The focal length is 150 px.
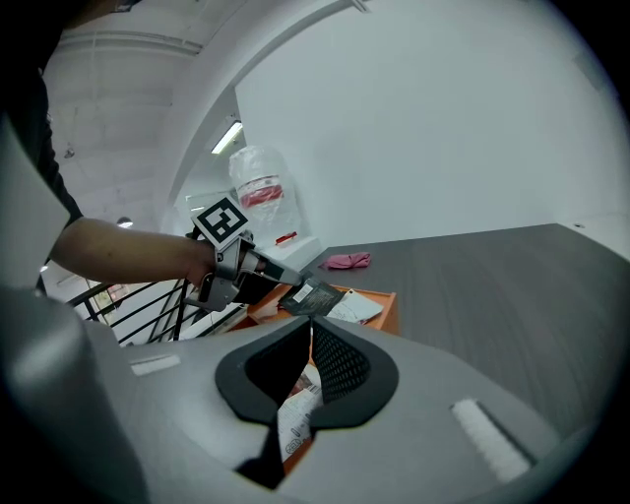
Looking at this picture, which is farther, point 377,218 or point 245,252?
point 377,218

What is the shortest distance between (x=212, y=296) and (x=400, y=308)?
321 mm

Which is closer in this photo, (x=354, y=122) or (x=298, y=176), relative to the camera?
(x=354, y=122)

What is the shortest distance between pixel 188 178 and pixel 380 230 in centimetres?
456.6

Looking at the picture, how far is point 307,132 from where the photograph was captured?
2.002ft

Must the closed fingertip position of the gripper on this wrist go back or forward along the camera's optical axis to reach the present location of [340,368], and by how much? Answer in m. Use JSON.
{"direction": "back", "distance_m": 0.038}

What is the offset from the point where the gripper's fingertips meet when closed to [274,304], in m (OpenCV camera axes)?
(-0.073, 0.064, 0.170)

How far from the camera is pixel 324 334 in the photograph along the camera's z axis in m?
0.09

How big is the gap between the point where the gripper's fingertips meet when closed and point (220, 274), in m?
0.13

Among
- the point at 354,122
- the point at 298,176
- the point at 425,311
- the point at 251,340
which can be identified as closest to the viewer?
the point at 251,340

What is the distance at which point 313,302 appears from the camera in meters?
0.23

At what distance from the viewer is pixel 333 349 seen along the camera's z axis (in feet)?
0.25

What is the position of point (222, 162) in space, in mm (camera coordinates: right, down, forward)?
(-2431, -2173, 3286)

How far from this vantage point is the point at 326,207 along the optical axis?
2.321ft

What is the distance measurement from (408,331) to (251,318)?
281 mm

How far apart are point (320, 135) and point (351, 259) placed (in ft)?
1.85

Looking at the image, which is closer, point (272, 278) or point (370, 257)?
point (272, 278)

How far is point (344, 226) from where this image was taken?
699 mm

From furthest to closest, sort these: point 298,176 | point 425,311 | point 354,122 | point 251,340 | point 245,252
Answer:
point 298,176
point 354,122
point 425,311
point 245,252
point 251,340

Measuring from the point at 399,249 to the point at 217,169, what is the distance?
15.090 feet

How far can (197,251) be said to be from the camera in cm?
16.9

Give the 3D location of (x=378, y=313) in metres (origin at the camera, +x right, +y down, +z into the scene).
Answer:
(0.078, 0.084, 0.167)

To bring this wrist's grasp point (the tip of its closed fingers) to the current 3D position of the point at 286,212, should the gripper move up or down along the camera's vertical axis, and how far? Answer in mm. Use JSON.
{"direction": "up", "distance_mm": 190}

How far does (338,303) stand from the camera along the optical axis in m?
0.21

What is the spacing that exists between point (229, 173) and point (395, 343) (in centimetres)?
73.7

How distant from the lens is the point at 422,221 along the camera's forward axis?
51.9 centimetres

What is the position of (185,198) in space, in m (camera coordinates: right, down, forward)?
(-3.456, -1.250, 3.150)
